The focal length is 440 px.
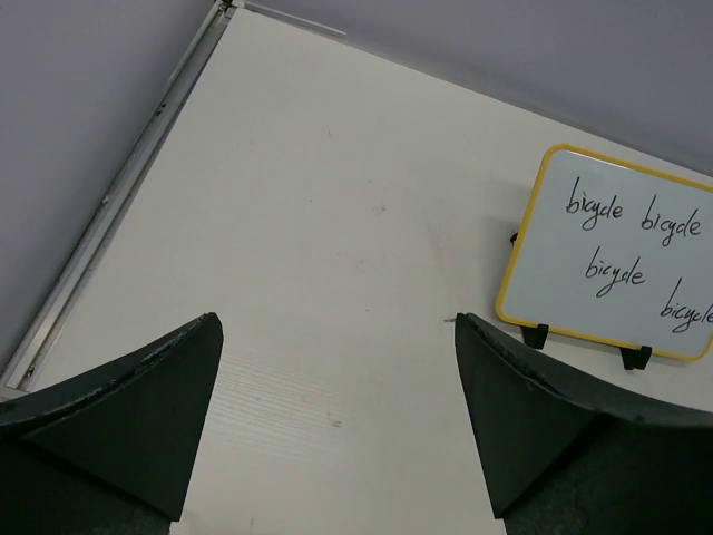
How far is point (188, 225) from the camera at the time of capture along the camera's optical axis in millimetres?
512

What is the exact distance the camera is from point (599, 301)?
52.8 cm

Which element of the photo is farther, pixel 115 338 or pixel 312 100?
pixel 312 100

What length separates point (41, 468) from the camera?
2.54 inches

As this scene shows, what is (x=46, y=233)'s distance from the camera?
0.45 m

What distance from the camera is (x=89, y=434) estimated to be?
0.250ft

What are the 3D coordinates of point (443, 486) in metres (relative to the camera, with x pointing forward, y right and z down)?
(0.449, 0.093, 0.221)

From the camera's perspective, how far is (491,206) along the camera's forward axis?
62.1 cm

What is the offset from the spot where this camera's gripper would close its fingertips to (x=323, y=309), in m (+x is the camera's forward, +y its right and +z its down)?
(0.354, -0.030, 0.025)

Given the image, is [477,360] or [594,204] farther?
[594,204]

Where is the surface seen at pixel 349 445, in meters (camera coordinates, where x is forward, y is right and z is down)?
(0.448, -0.005, 0.177)

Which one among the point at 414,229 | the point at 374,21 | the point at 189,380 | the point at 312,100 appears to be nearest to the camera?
the point at 189,380

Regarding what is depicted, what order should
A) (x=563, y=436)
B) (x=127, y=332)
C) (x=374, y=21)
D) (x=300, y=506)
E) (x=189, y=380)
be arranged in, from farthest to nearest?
(x=374, y=21) → (x=127, y=332) → (x=300, y=506) → (x=189, y=380) → (x=563, y=436)

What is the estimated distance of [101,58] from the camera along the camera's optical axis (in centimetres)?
46.5

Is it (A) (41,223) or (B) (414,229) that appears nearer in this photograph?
(A) (41,223)

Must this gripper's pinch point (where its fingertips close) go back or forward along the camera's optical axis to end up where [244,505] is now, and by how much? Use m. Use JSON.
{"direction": "forward", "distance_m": 0.255}

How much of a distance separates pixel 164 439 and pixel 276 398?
1.175 feet

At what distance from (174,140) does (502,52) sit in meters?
0.53

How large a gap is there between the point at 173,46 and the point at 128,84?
0.398ft

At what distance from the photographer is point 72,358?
42.7cm

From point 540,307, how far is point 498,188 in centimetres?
20.1

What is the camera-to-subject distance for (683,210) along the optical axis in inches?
20.19

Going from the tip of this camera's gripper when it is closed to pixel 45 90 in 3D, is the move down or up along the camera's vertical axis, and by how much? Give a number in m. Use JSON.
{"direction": "up", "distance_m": 0.183}

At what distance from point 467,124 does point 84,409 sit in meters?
0.70

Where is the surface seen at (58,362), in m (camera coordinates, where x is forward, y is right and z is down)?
(0.423, -0.289, 0.088)

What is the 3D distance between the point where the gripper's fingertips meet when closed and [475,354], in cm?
4.6

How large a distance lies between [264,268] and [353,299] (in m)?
0.11
